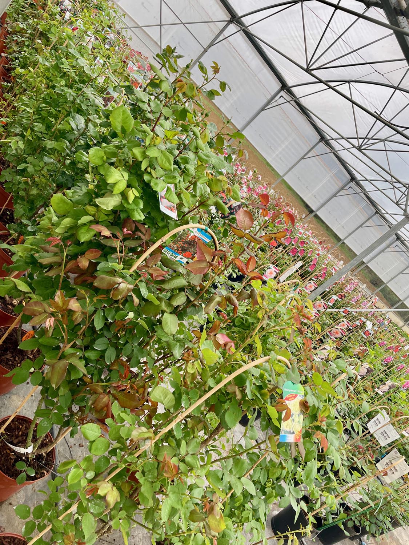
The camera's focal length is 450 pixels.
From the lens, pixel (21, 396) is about 1.43m away.
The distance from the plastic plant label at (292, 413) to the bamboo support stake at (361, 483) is 0.59m.
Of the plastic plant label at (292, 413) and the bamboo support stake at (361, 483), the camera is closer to the plastic plant label.
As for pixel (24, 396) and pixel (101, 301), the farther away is pixel (24, 396).
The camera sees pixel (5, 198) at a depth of 1.69m.
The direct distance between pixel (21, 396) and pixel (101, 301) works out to 0.57m.
